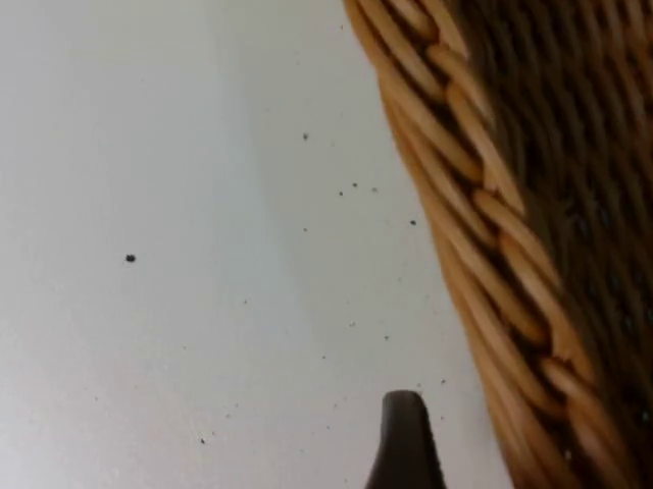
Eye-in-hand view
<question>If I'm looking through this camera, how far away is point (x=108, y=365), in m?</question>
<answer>About 0.169 m.</answer>
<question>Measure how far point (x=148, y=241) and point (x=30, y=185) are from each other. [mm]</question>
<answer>Best guess: 40 mm.</answer>
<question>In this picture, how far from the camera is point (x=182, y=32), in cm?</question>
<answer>That's 18.7 cm.</answer>
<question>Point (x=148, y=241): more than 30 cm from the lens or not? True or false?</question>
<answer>false</answer>
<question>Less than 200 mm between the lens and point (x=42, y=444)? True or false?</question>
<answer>true</answer>
